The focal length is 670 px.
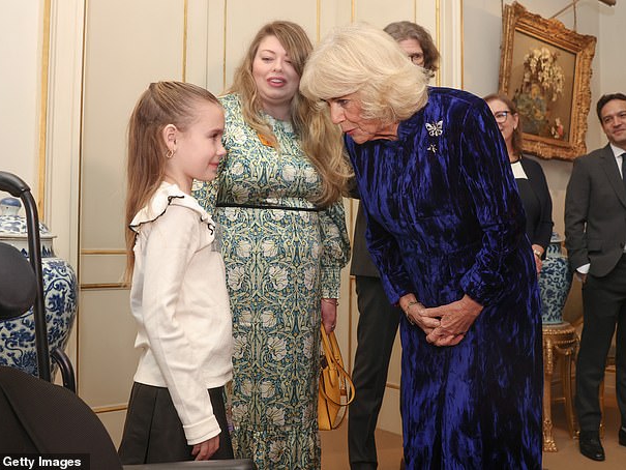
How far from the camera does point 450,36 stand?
4214 millimetres

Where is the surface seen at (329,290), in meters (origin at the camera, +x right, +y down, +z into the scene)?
(0.06, 0.22, 2.60)

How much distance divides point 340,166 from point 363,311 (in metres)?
0.85

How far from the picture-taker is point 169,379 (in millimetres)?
1495

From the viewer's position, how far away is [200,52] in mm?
3666

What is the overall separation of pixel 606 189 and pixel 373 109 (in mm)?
2912

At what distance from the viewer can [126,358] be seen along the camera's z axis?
338 cm

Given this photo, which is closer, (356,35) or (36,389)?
(36,389)

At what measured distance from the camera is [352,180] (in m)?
2.72

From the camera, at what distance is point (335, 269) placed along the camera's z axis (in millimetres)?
2635

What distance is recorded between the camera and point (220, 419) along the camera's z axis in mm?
1595

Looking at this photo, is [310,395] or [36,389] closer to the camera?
[36,389]

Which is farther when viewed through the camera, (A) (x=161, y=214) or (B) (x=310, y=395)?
(B) (x=310, y=395)

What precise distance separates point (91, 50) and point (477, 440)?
8.39 ft

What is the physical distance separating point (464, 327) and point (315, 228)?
0.86 m

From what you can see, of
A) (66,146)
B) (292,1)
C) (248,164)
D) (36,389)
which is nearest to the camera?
(36,389)

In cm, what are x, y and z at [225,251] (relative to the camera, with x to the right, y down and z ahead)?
(-31, 6, 237)

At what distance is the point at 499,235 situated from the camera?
1.74 meters

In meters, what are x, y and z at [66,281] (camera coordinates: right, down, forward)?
(-0.81, 0.15, 2.21)

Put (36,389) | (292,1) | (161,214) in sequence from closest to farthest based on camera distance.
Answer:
(36,389), (161,214), (292,1)

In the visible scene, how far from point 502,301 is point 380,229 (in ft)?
1.43

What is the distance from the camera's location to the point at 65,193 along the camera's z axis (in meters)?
3.06

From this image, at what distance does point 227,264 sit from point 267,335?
0.96 feet
